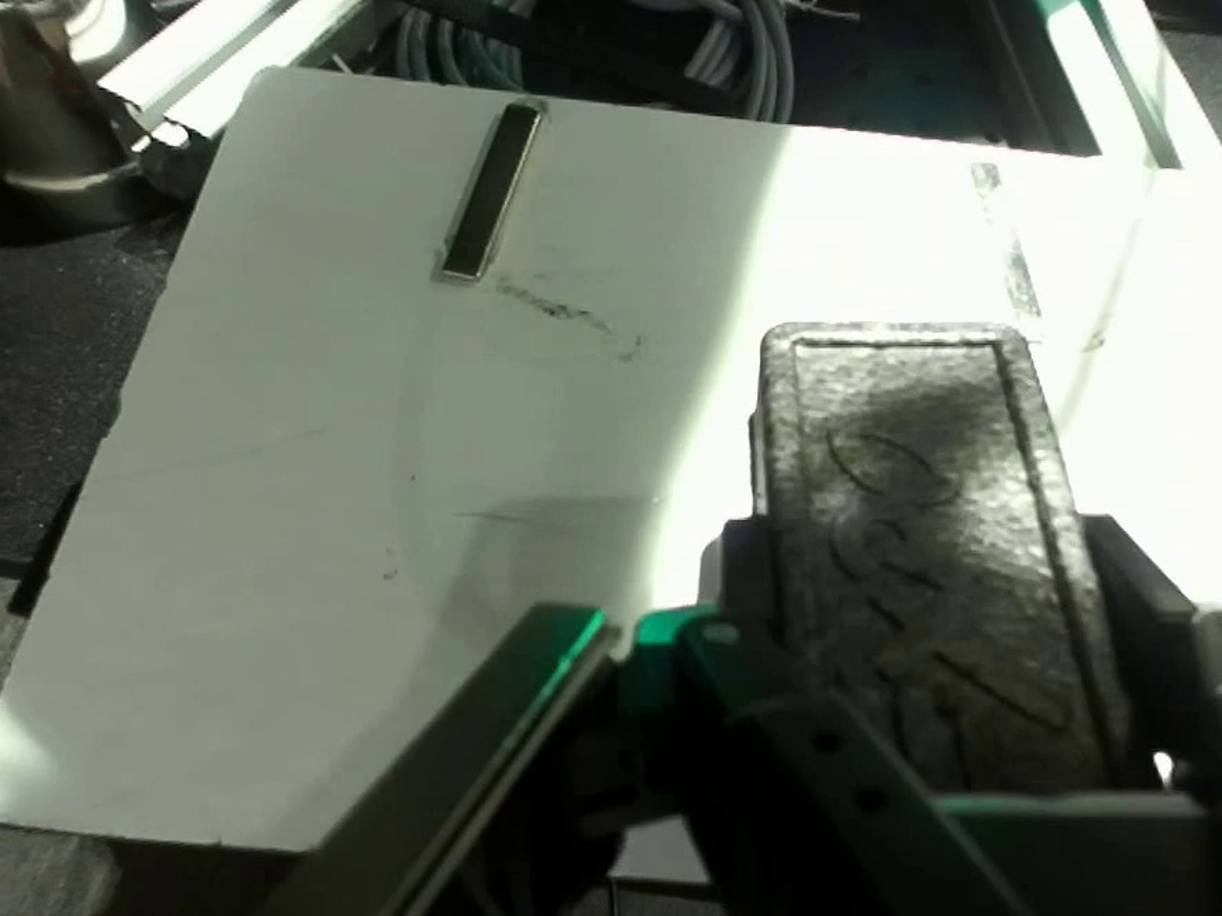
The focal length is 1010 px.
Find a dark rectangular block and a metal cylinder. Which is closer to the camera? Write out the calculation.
Dark rectangular block: pixel (904, 435), depth ≈ 15.9 cm
Metal cylinder: pixel (21, 101), depth ≈ 28.6 cm
Comparison: 15.9 < 28.6
Closer to the camera: dark rectangular block
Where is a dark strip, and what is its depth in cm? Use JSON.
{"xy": [494, 192], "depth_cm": 26.7}
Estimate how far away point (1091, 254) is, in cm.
27.8
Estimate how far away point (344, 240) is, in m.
0.257
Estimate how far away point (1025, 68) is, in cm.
35.5
